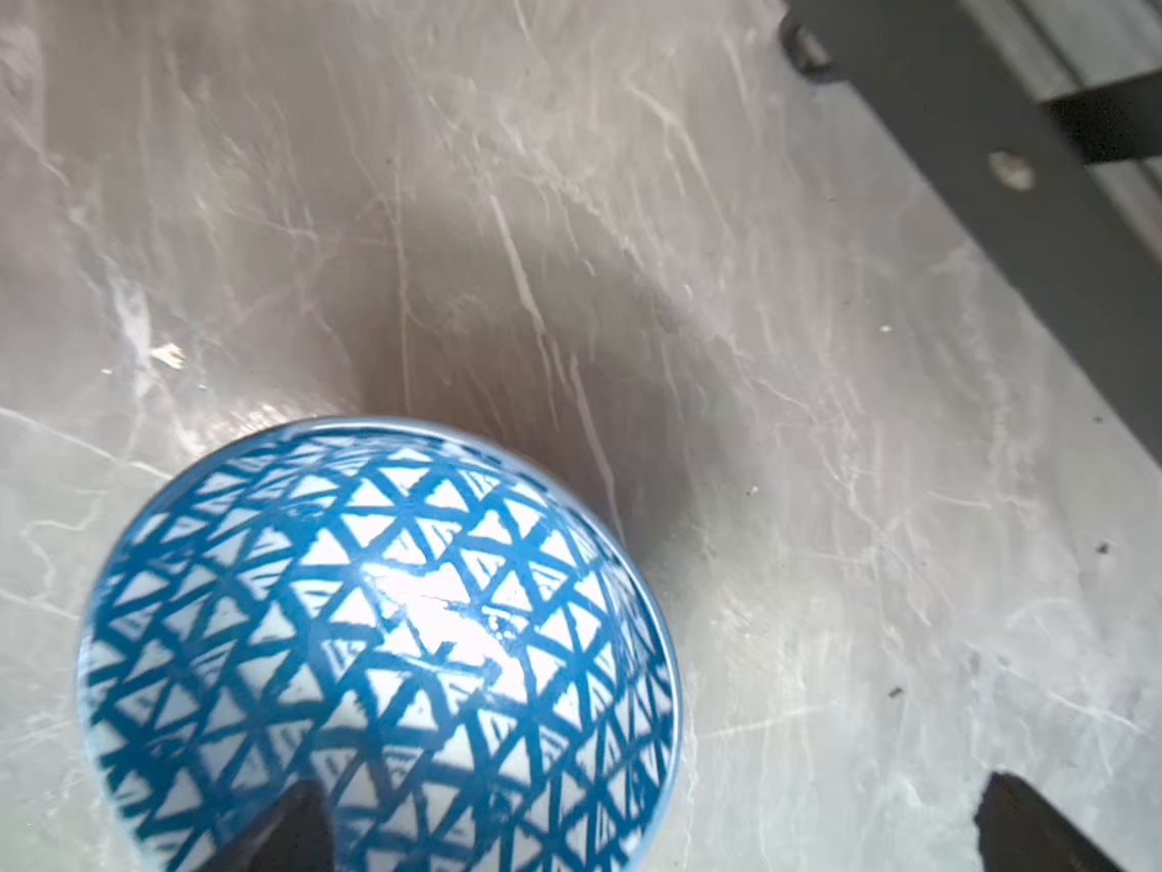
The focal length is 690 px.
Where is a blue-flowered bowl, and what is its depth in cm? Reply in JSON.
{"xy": [368, 611], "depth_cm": 17.6}
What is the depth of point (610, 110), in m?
0.16
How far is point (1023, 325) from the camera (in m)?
0.18
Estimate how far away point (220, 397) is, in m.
0.18
